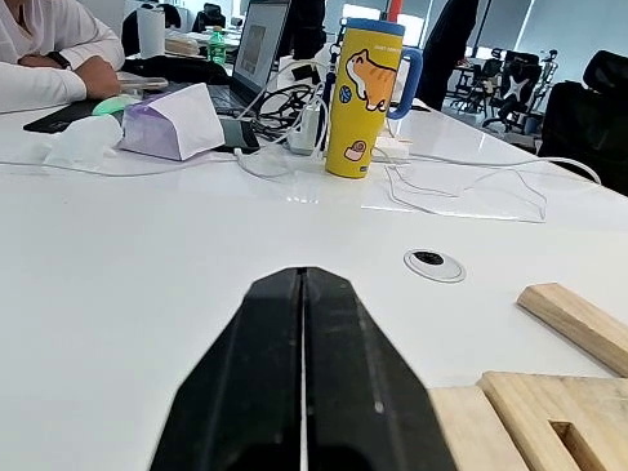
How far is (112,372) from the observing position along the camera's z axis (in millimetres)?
211

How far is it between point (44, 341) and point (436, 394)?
0.743 ft

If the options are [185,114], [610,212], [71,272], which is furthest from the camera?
[610,212]

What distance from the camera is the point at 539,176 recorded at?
0.799m

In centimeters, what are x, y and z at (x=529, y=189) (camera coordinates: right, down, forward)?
(37.4, -8.0, 70.4)

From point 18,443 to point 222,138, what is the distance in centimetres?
52.7

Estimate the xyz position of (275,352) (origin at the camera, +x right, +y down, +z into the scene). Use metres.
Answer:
(-0.007, 0.020, 0.065)

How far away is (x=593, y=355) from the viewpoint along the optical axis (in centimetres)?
29.9

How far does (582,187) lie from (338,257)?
0.636 meters

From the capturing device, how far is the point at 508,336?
30.3 cm

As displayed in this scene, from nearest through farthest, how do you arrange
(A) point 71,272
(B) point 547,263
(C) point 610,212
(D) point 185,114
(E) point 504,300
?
(A) point 71,272, (E) point 504,300, (B) point 547,263, (D) point 185,114, (C) point 610,212

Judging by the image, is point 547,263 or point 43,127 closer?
point 547,263

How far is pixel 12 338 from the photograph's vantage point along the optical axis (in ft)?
0.720

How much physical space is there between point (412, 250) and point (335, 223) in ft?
0.295

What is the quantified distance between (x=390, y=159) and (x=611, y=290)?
412 mm

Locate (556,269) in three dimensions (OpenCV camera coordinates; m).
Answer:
(0.256, 0.036, 0.426)

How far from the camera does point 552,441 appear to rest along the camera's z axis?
0.188 meters

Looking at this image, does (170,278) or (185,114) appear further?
(185,114)

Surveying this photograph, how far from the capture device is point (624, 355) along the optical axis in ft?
0.941

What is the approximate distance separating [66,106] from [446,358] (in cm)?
78.8

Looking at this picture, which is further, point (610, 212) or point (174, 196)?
point (610, 212)

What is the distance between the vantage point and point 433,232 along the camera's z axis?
0.464 meters

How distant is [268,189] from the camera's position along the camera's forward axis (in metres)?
0.512
